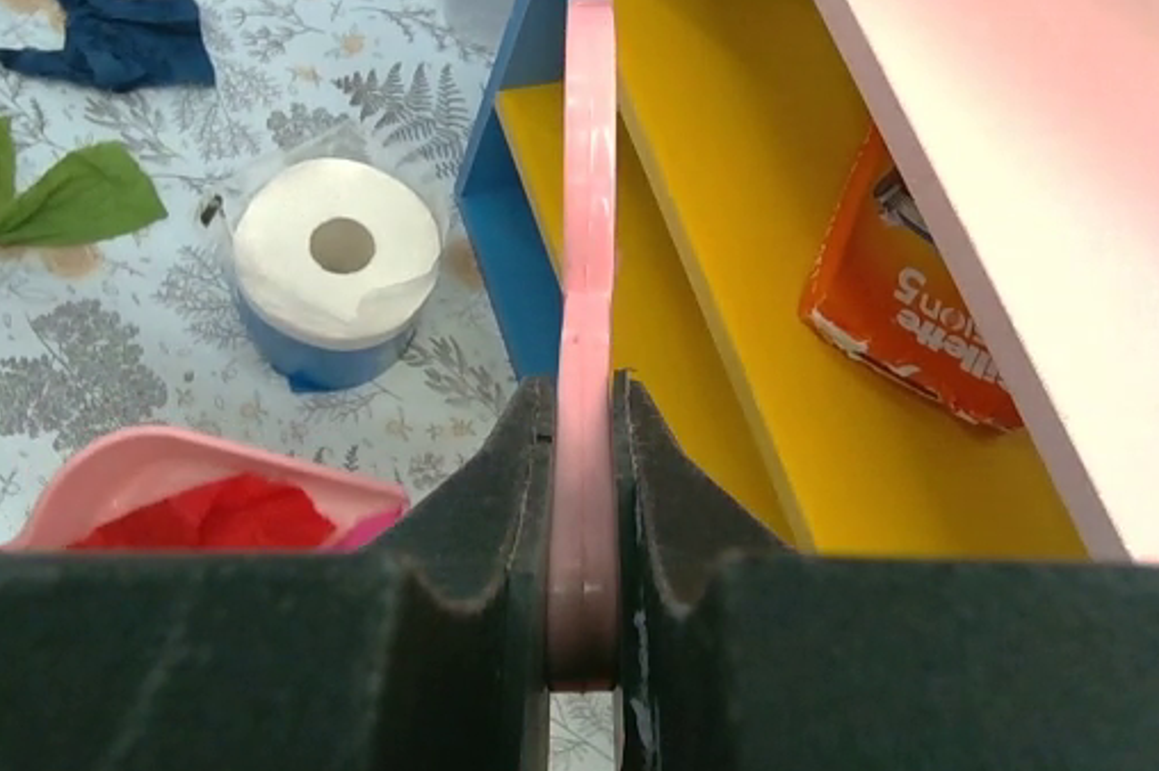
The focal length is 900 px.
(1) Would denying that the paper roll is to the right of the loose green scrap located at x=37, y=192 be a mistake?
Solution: yes
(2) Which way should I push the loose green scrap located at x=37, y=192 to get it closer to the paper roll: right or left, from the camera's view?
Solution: right
